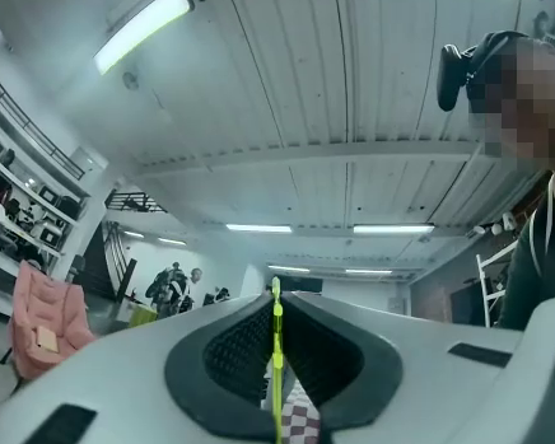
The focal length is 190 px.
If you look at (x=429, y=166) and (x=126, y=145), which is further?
(x=126, y=145)

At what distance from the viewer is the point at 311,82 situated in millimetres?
1448

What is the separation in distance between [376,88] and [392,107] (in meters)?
0.27

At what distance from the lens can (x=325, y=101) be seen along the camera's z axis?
1.59 metres

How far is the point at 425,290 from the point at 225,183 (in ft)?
18.75

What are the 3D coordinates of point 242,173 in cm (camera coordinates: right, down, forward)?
(-51.4, -70.9, 274.4)

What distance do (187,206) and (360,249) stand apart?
4.18m

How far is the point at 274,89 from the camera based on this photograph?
1.57m

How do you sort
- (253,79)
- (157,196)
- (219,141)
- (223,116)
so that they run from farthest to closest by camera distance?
1. (157,196)
2. (219,141)
3. (223,116)
4. (253,79)

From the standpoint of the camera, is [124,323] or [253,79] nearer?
[253,79]

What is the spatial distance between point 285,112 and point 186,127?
1272mm

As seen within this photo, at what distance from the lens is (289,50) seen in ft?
4.01

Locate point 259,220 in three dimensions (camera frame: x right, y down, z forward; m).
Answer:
(-0.384, -0.024, 4.018)

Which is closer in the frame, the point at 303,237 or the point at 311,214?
the point at 311,214

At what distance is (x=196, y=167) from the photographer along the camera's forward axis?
2.53 meters

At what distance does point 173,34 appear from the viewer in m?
1.12

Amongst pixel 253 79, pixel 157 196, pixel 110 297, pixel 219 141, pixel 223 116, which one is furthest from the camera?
pixel 110 297

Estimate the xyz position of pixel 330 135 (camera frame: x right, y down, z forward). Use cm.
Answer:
(57.8, -93.1, 193.3)

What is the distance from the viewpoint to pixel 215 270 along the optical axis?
489.6 cm

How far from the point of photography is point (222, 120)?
1.96 metres

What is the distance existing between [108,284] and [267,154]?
5.55 metres

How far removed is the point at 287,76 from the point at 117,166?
3074 mm

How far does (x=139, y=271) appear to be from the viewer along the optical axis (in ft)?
16.95
